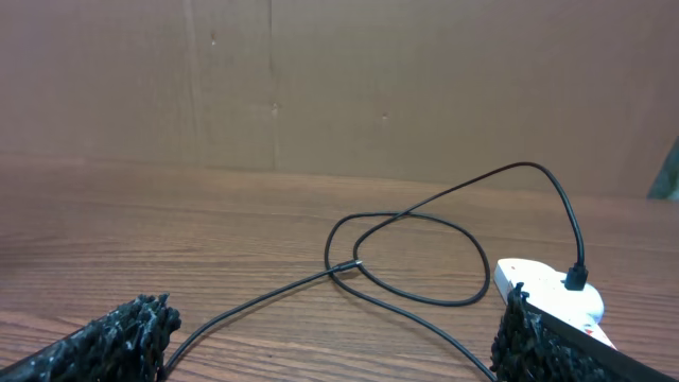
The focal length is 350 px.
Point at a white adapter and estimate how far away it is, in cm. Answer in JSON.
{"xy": [574, 306], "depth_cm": 28.0}
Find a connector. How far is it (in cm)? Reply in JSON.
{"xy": [576, 276], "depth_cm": 28.4}
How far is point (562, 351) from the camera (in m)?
0.07
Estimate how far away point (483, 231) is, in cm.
48.0
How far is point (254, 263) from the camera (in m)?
0.40
